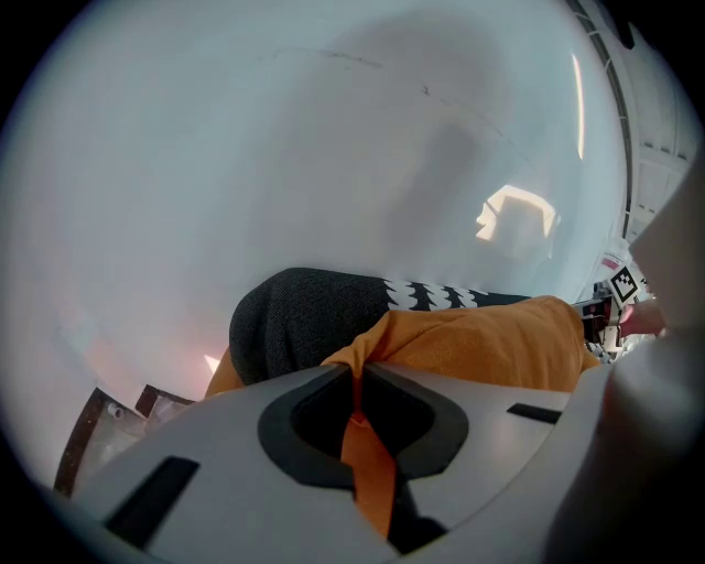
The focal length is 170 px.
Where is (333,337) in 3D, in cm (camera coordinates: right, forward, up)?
(-2.3, 18.4, -6.3)

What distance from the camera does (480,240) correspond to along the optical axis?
0.795 feet

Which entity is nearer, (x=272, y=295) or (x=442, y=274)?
(x=272, y=295)

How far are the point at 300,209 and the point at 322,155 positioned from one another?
0.065 m

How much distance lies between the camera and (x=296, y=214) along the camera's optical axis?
176 mm

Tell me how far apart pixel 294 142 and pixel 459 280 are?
32.0cm

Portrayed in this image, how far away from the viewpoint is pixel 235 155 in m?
0.130

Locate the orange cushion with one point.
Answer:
(485, 342)

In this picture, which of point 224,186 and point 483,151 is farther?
point 483,151

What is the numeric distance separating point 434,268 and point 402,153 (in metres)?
0.170

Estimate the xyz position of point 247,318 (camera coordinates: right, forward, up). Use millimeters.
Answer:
(-123, 173, -42)

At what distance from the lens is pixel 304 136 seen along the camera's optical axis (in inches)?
5.48

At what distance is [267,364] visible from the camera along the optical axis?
16.5 cm

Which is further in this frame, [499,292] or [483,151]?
[499,292]

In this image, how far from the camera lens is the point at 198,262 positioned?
0.168 metres

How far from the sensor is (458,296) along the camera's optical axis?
0.251 m

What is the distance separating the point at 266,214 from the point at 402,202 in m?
0.164

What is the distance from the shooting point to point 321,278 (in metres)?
0.202
